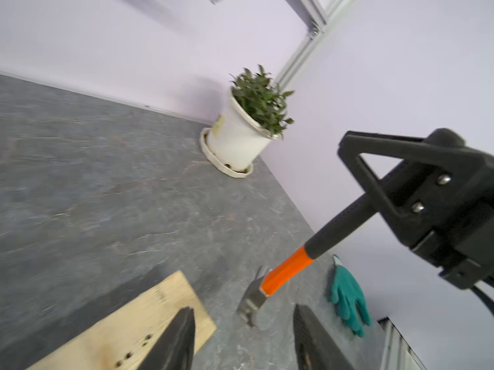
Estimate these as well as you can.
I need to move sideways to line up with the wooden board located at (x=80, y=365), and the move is thirteen centimetres left.
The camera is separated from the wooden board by seventeen centimetres.
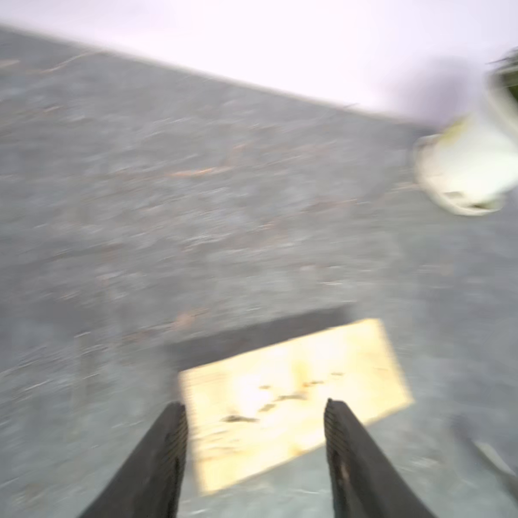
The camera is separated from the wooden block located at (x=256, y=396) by twenty-four centimetres.
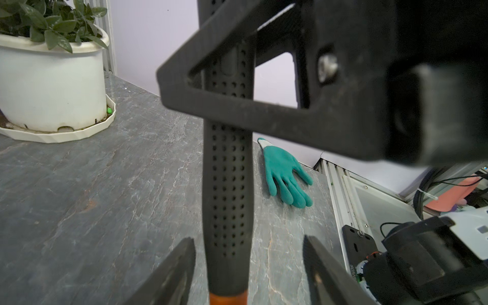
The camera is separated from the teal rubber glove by forty-one centimetres.
